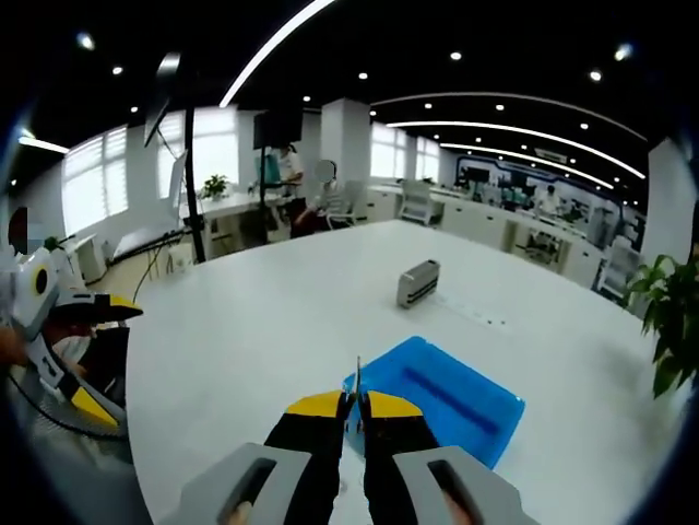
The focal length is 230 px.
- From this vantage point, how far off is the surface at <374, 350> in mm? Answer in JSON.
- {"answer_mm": 325}
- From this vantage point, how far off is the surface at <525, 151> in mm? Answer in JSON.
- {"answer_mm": 3736}
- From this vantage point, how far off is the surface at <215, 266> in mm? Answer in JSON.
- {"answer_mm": 579}
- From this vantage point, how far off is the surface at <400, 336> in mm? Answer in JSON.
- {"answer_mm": 352}
